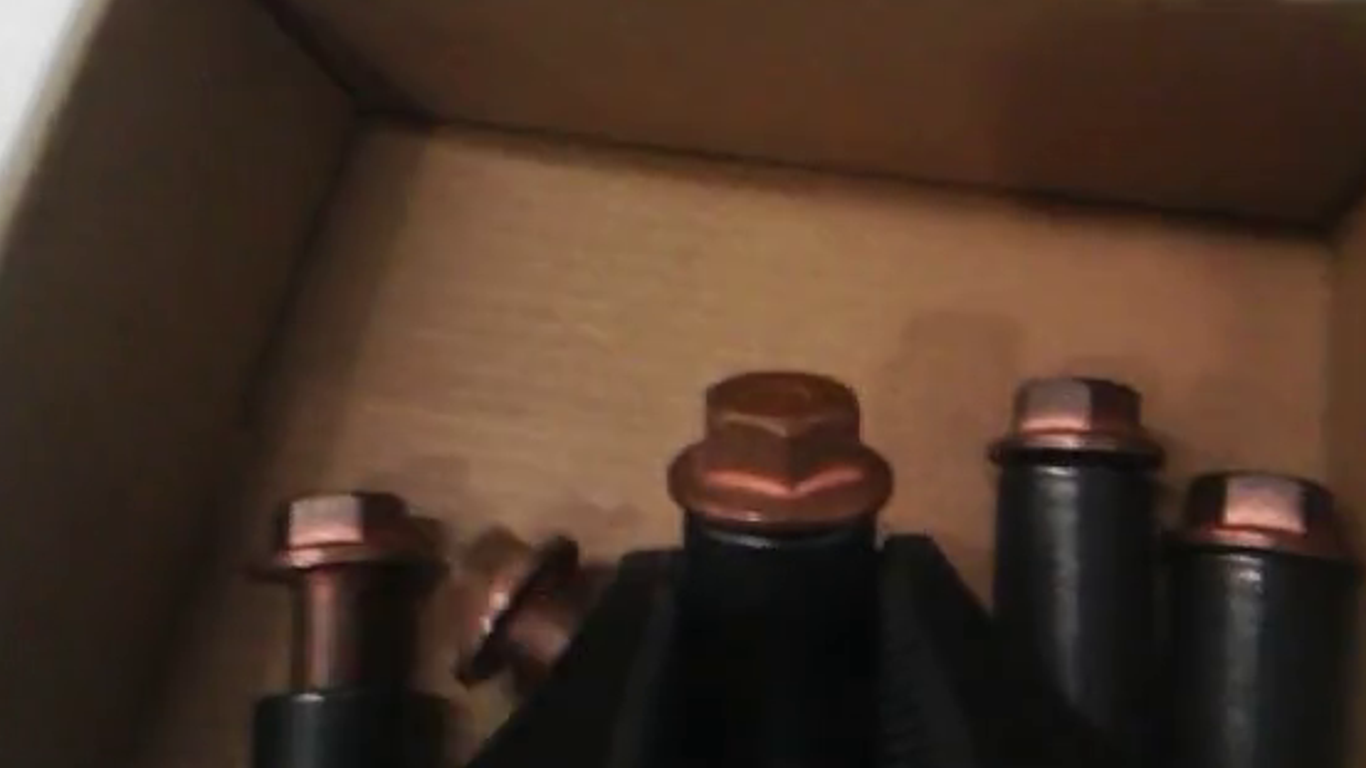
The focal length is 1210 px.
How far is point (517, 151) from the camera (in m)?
0.156
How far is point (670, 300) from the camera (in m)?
0.149
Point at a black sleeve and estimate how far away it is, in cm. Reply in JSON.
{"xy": [781, 682], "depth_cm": 10.0}
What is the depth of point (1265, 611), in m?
0.123
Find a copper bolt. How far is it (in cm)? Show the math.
Position in the image: (781, 450)
Endpoints: (680, 451), (878, 451)
Apparent span = 878 - 680 = 198 px
Real span ~ 1.7 cm
Distance = focal length * real span / apparent span = 1210 * 1.7 / 198 = 10.4 cm
